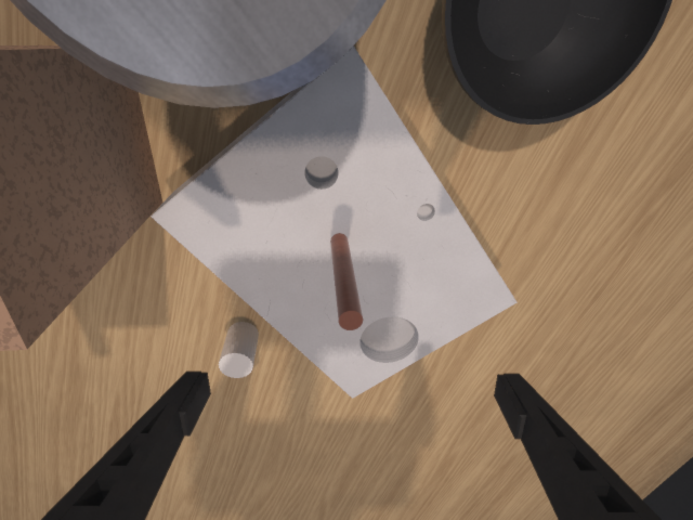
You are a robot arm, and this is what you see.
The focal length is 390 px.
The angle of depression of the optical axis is 61 degrees.
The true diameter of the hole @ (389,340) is 1.2 inches.
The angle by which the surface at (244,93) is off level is 45 degrees.
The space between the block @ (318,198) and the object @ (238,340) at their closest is 1.0 inches.
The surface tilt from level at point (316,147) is 0 degrees.
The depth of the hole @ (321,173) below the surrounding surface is 0.4 inches.
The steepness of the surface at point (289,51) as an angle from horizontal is 0 degrees.
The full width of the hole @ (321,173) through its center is 0.5 inches.
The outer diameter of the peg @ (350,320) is 0.3 inches.
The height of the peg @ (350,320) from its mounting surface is 2.3 inches.
